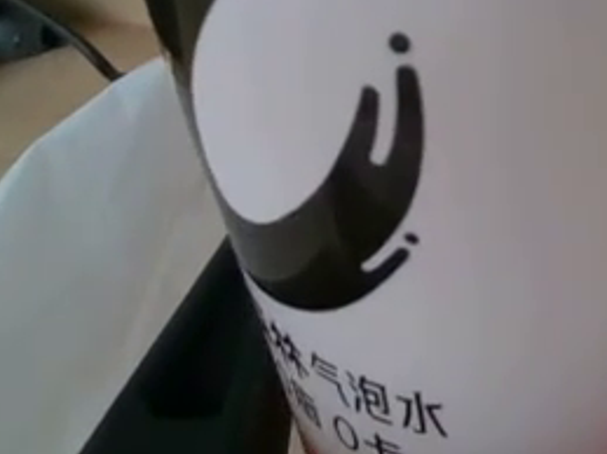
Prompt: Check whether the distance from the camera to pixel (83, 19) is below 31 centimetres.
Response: No

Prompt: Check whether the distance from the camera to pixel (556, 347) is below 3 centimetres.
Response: No

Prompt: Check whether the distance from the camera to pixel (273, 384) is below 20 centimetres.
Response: Yes

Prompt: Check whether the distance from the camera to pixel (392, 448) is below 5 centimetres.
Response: No

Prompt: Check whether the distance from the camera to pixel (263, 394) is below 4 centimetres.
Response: No

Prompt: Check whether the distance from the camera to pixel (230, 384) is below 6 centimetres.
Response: No

